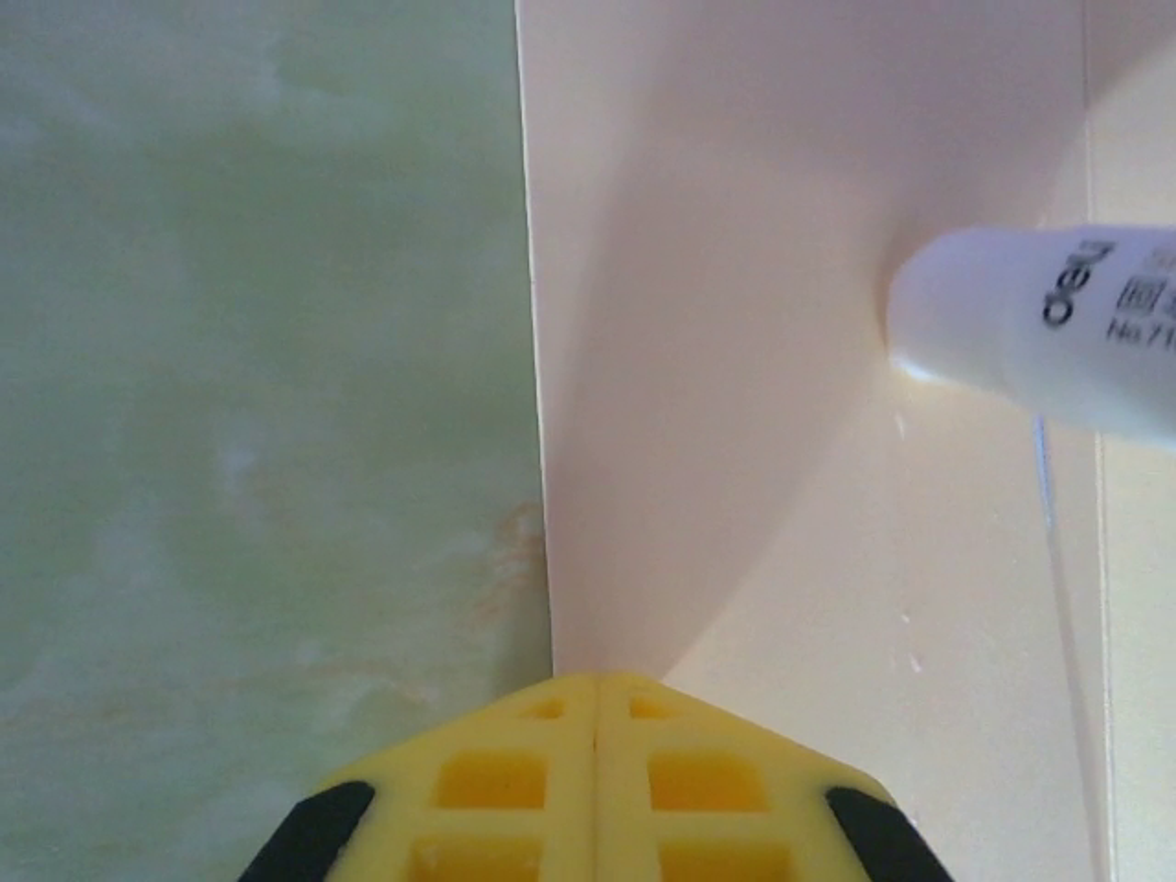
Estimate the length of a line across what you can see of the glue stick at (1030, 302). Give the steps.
True size ~ 2.4 cm
Edges: (1030, 230), (1030, 407)
Apparent size = 407 - 230 = 177 px
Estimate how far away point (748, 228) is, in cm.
10.2
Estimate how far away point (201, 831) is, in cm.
7.8
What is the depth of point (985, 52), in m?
0.120
